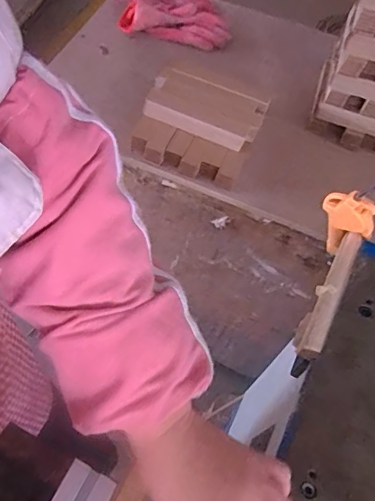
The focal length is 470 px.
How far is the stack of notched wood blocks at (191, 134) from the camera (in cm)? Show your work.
Edges: (144, 101), (253, 142)
Real size ≈ 17.9 cm
Size in pixels = √((253 − 144)² + (142 − 101)²) = 116 px
Distance from the camera = focal length × real size / size in pixels = 470 × 17.9 / 116 = 72.5 cm
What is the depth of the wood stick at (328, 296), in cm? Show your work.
Edges: (351, 232), (303, 358)
Real size ≈ 15.1 cm
Size in pixels = √((351 − 303)² + (358 − 232)²) = 135 px
Distance from the camera = focal length × real size / size in pixels = 470 × 15.1 / 135 = 52.6 cm
